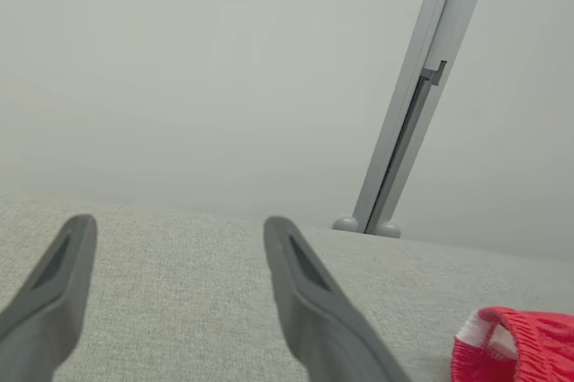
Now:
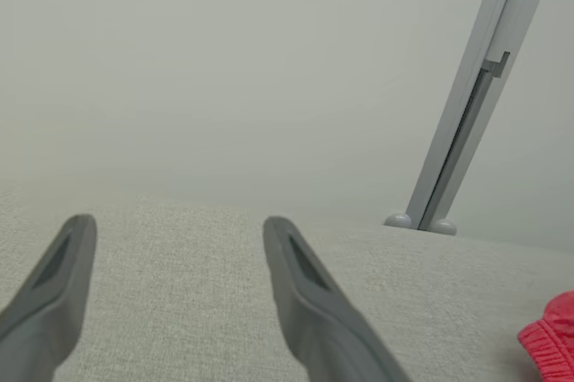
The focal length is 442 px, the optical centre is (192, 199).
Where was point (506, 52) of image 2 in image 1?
[443, 61]
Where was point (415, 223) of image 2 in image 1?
[361, 226]
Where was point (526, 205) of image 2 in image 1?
[465, 208]
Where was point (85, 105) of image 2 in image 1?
[33, 109]
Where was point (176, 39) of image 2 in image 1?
[125, 44]
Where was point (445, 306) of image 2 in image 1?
[372, 307]
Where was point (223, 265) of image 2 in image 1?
[158, 270]
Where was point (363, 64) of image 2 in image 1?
[308, 71]
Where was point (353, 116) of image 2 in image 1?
[300, 122]
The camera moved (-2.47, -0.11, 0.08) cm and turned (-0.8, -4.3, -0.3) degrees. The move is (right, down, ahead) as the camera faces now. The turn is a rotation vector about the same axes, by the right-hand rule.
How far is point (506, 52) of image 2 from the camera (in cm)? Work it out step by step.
Same point in image 1: (443, 61)
Lens distortion: too large to triangulate
Depth by eye: about 58.5 cm
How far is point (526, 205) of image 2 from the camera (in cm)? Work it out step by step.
Same point in image 1: (465, 208)
Lens distortion: too large to triangulate
Depth by eye: about 67.7 cm
